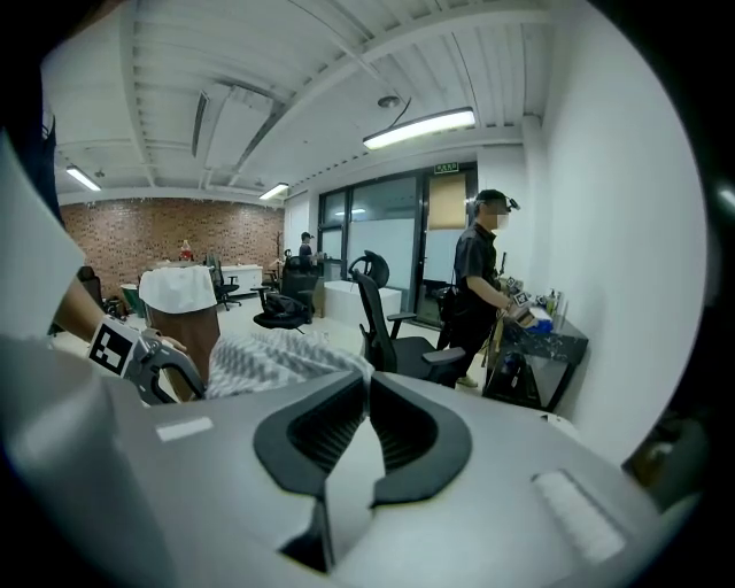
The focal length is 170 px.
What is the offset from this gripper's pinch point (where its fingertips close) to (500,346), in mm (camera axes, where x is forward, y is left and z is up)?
(698, -738, -272)

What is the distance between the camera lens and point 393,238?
3000 mm

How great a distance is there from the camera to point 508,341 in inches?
30.26

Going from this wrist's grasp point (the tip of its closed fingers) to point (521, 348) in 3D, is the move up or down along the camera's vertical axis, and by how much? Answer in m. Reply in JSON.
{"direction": "down", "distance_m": 0.272}

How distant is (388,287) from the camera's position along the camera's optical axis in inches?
124.85

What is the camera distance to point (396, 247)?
297.5 centimetres

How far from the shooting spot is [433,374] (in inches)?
31.75

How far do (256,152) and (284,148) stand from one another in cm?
46.8

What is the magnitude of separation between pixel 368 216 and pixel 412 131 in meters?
1.988

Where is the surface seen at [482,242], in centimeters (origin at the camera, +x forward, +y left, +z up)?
(90.7, -67.8, 26.9)

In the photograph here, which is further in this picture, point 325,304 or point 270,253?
point 270,253

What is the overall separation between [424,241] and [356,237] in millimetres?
1451

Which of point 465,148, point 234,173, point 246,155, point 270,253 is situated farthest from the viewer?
point 270,253

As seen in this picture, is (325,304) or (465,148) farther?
(325,304)

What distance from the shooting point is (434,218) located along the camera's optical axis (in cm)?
253.9

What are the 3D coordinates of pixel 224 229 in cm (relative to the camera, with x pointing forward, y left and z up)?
(340.9, 355.8, 145.3)

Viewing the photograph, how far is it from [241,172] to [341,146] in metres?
2.018

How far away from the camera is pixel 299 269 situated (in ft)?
6.626

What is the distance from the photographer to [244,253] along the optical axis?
3880 millimetres

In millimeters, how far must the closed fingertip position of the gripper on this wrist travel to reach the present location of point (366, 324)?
2502

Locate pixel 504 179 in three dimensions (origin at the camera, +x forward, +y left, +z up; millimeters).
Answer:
(1572, -1643, 1315)

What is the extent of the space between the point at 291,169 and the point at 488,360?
447.5 centimetres

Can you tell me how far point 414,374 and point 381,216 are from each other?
286.1 centimetres

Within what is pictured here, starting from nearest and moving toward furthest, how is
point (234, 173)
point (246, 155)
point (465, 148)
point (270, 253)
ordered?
point (465, 148)
point (246, 155)
point (234, 173)
point (270, 253)

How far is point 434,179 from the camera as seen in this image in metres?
2.407

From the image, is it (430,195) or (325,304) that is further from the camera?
(325,304)

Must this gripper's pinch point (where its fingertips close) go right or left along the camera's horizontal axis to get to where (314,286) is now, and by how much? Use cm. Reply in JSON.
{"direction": "left", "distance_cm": 64.4}
